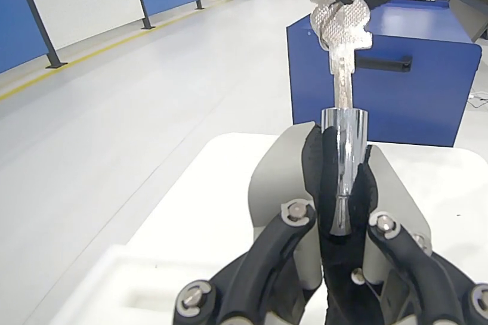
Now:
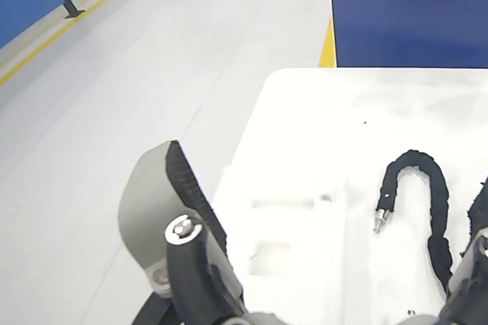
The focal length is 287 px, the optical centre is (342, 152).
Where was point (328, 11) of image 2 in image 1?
hidden
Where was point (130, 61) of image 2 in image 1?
[98, 115]
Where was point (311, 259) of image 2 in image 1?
out of view
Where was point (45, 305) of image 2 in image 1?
out of view
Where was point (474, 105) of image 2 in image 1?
[433, 186]
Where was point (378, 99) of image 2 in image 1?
hidden
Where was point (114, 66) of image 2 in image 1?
[80, 119]
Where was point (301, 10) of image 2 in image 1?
[282, 83]
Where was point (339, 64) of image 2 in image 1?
hidden
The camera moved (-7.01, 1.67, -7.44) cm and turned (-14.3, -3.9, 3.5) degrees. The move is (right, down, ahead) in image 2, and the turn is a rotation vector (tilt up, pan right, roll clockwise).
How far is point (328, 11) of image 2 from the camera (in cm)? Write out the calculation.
Match in image 1: hidden, so can't triangulate
Depth ≈ 225.1 cm
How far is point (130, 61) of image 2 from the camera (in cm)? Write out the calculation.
Match in image 1: (98, 115)
Lens distortion: too large to triangulate
Depth ≈ 194.3 cm
